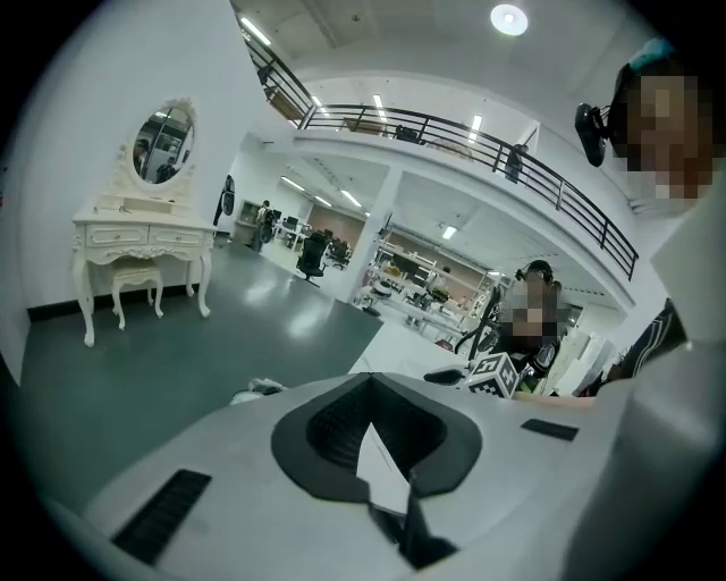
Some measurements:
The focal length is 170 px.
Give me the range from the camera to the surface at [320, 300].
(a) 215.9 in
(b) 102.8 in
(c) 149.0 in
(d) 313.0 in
(b) 102.8 in
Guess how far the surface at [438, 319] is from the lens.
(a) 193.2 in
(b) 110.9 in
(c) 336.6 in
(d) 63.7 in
(b) 110.9 in
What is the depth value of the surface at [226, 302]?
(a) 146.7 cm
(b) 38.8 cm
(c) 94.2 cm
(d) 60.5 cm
(a) 146.7 cm
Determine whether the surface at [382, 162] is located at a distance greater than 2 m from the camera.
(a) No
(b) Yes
(b) Yes
